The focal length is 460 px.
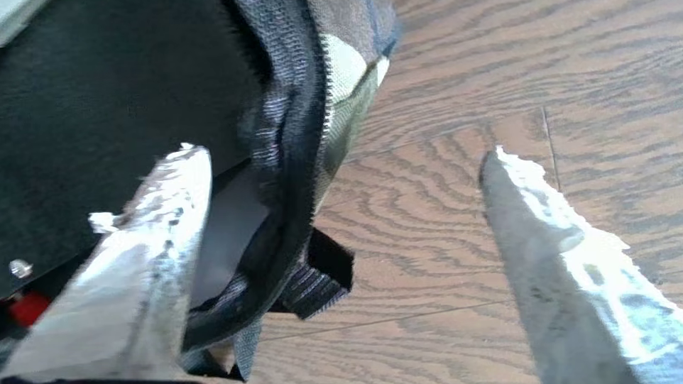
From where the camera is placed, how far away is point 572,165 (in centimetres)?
28.0

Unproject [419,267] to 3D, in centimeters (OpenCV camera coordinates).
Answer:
(5.3, 5.3, 32.3)

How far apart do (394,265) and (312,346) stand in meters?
0.10

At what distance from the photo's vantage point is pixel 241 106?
0.14m

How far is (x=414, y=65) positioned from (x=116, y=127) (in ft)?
0.58

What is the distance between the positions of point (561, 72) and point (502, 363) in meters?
0.21

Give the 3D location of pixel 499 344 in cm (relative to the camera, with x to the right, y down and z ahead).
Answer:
(11.4, 11.1, 34.1)

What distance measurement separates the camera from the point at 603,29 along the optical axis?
9.78 inches

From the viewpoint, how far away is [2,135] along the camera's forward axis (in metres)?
0.15

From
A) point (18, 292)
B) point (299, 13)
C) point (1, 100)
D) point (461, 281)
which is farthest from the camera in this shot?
point (461, 281)

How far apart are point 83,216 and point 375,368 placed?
27.0 cm

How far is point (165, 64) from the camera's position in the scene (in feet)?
0.46

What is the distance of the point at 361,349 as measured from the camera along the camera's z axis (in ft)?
1.19

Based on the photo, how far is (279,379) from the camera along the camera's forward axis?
1.273 ft

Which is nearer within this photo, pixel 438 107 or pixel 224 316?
pixel 224 316

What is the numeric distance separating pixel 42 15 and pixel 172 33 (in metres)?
0.04

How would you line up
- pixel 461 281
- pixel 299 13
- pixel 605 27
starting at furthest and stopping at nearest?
1. pixel 461 281
2. pixel 605 27
3. pixel 299 13

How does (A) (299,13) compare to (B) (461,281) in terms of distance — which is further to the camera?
(B) (461,281)

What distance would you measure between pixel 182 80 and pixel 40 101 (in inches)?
2.02

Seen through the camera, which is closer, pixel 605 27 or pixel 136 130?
pixel 136 130

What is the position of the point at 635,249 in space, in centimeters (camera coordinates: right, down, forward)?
(18.1, 3.6, 29.6)

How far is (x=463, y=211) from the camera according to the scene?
0.30m

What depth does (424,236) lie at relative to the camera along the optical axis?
0.31m
